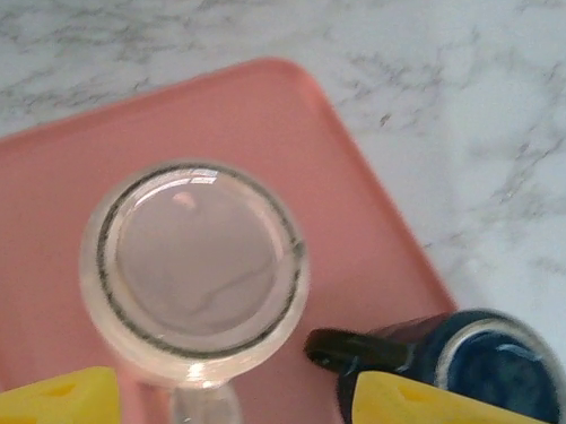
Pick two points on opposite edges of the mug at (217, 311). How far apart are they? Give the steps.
Real size ≈ 7.4 cm
Edge pixels: (129, 364), (307, 259)
Size in pixels = √((307 - 129)² + (364 - 259)²) = 207 px
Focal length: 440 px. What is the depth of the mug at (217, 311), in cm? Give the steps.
Distance = focal length × real size / size in pixels = 440 × 7.4 / 207 = 15.7 cm
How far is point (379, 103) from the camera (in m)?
0.353
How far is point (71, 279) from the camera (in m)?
0.257
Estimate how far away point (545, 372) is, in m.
0.209
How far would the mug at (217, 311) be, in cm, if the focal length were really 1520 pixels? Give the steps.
Distance = focal length × real size / size in pixels = 1520 × 7.4 / 207 = 54.3 cm
